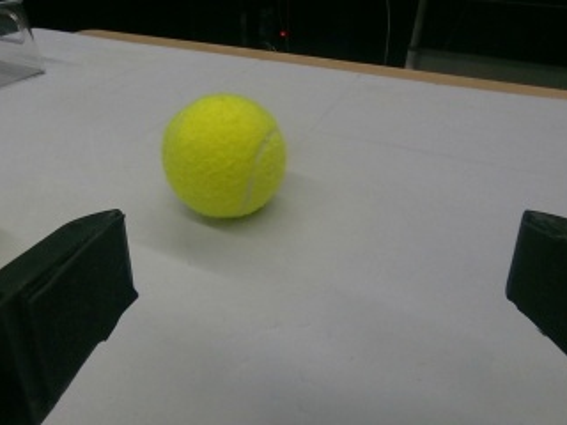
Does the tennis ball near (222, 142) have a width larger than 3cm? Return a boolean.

True

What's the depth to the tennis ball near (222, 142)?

Looks like 7.1in.

